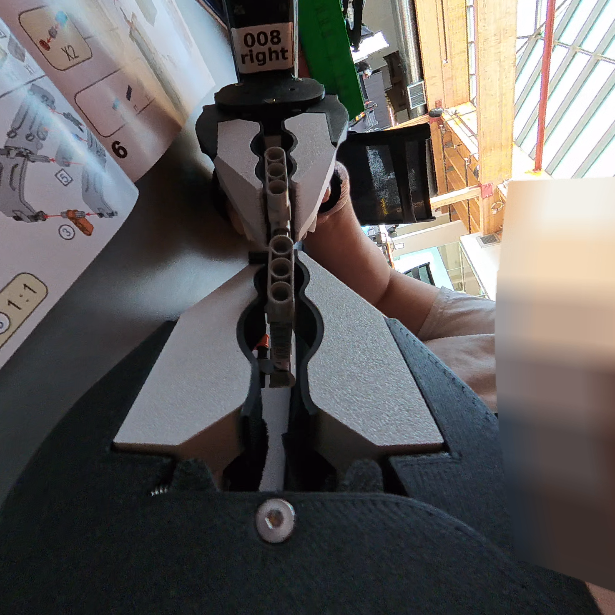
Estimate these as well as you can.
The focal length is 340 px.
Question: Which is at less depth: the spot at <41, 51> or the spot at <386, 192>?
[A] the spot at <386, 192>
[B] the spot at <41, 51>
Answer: B

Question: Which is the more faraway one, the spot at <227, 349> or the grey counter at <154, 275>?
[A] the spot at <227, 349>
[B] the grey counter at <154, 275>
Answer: B

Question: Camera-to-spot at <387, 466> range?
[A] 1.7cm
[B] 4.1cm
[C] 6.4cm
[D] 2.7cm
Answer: C

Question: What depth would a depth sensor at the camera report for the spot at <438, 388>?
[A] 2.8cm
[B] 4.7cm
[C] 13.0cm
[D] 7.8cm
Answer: D

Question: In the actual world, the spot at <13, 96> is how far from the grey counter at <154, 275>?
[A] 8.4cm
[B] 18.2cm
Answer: A

